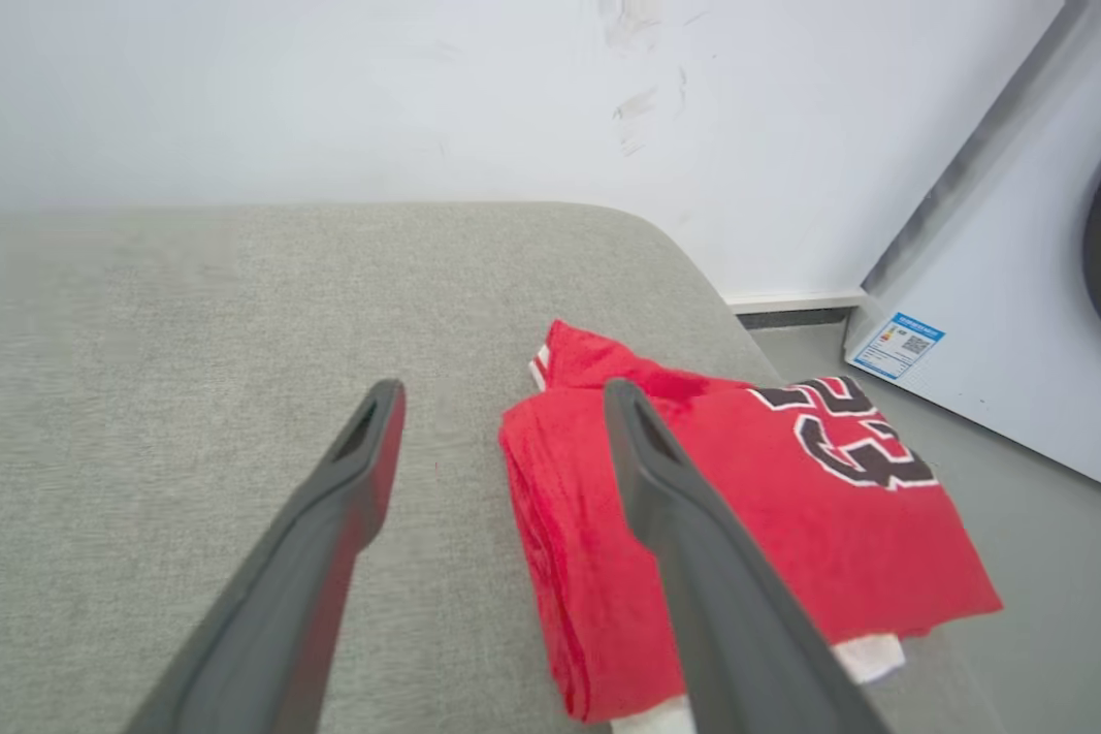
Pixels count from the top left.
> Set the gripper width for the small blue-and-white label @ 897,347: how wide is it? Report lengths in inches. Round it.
To grasp the small blue-and-white label @ 897,347, the gripper must open about 4 in.
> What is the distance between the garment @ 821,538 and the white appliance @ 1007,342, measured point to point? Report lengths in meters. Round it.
In the real scene, the garment @ 821,538 and the white appliance @ 1007,342 are separated by 0.77 m, point to point.
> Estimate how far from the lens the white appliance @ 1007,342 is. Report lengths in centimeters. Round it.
The white appliance @ 1007,342 lies at roughly 68 cm from the camera.
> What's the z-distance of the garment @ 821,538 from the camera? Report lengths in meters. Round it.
The camera sees the garment @ 821,538 at a depth of 0.20 m.
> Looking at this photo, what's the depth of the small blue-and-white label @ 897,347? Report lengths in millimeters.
In camera coordinates, the small blue-and-white label @ 897,347 has a depth of 765 mm.
